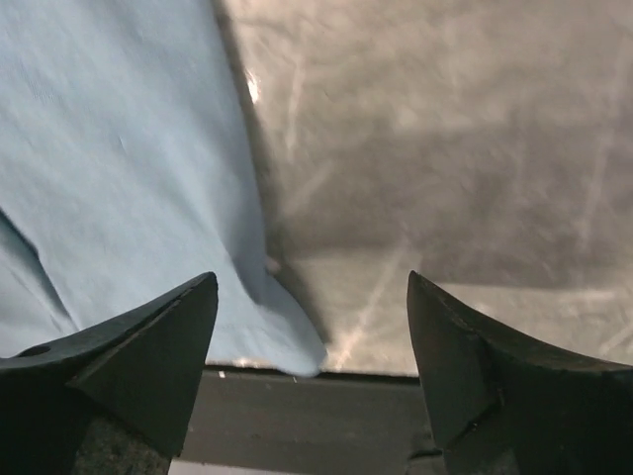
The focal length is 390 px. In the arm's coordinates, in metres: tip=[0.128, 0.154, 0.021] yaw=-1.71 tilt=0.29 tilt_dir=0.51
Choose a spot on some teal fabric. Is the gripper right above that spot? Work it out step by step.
Teal fabric: pixel (129, 188)
Spot straight below the gripper: (317, 263)
Offset right in the picture ≈ -0.074 m
Offset up in the picture ≈ 0.029 m
Picture right, in the arm's axes = (cos(yaw), sin(yaw)) = (cos(-1.71), sin(-1.71)) = (-0.139, -0.990)
Picture up, in the arm's axes = (-sin(yaw), cos(yaw)) = (0.990, -0.139)
Move = offset right * picture right + offset up * picture up = -0.074 * (-0.139, -0.990) + 0.029 * (0.990, -0.139) = (0.039, 0.069) m
Goal = tip + move = (0.128, 0.154) + (0.039, 0.069) = (0.167, 0.223) m
Length of the move = sqrt(0.039^2 + 0.069^2) = 0.079 m
Lined up (within 0.02 m)? 0.079 >= 0.02, so no
